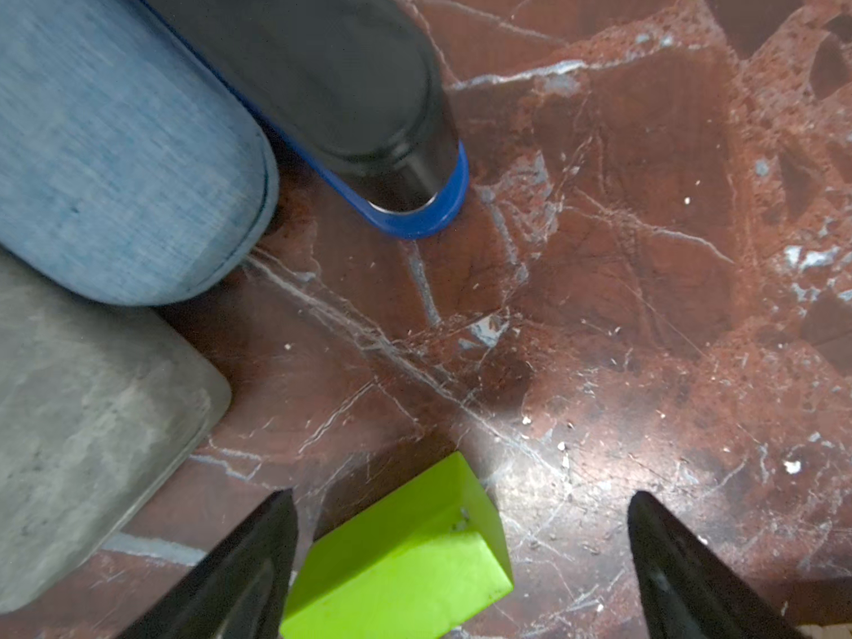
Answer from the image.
<question>To guard the grey slab located at x=44, y=419 against a sideways collision with the lime-green brick located at x=402, y=547, on which side of the grey slab located at x=44, y=419 should a bumper go, left or right?</question>
<answer>Right.</answer>
<question>Relative to the grey slab located at x=44, y=419, is the camera's pointing error a rightward one?</question>
<answer>Yes.</answer>
<question>When a scanner sweeps this picture from top to bottom, does it reach the grey slab located at x=44, y=419 later than the lime-green brick located at x=402, y=547?</question>
<answer>No.</answer>
